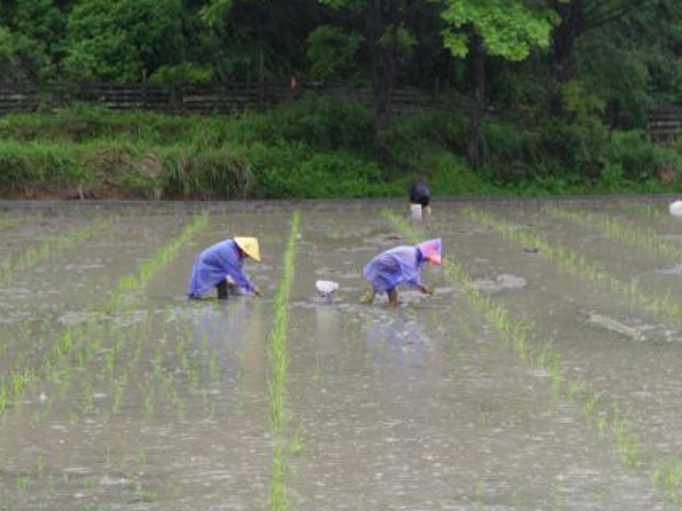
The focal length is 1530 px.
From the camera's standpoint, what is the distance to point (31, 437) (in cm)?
974

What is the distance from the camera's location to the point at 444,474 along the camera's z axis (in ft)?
29.0

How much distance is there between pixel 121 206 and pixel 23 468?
812 inches

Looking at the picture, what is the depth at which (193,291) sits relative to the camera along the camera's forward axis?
15.9m

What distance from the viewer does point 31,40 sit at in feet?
114

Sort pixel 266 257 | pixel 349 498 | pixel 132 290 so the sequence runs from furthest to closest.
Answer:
1. pixel 266 257
2. pixel 132 290
3. pixel 349 498

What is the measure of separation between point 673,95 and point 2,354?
30.0 meters

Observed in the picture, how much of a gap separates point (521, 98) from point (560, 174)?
3292 mm

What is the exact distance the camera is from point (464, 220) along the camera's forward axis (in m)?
26.6

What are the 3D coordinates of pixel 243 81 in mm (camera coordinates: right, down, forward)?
(-2343, -4203, 36816)

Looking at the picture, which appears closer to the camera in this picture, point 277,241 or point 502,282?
point 502,282

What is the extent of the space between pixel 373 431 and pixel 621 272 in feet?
31.3

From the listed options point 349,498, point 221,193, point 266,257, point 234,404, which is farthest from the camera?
point 221,193

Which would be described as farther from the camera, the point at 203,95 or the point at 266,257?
the point at 203,95

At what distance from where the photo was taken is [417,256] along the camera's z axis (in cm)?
1510

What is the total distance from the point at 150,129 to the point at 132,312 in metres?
18.3

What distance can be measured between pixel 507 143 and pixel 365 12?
4.50 m

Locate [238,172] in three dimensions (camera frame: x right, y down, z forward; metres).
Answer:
(-2.09, -1.69, 31.24)

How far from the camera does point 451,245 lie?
22.1 m

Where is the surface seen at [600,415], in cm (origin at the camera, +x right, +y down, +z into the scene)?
(176, 108, 1043)

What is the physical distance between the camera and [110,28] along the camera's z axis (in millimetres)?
33886

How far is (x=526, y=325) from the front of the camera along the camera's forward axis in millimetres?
14537
